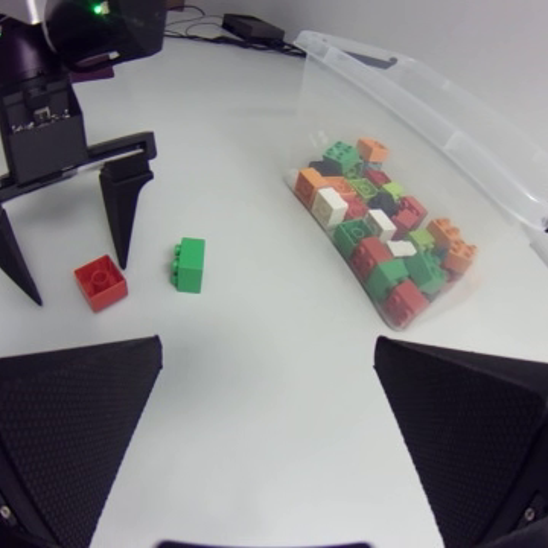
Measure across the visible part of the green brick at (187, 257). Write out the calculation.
Real size ≈ 4.2 cm
Opposite edges: (185, 291), (189, 238)
Apparent size = √((189 - 185)² + (291 - 238)²) = 53 px
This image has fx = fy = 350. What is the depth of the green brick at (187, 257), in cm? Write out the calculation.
Distance from the camera = focal length × real size / apparent size = 350 × 4.2 / 53 = 27.7 cm
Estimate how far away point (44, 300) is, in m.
0.23
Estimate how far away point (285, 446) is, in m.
0.21
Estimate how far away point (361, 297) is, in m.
0.31
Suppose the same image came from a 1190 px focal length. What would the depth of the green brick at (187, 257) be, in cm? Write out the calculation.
Distance from the camera = focal length × real size / apparent size = 1190 × 4.2 / 53 = 94.3 cm
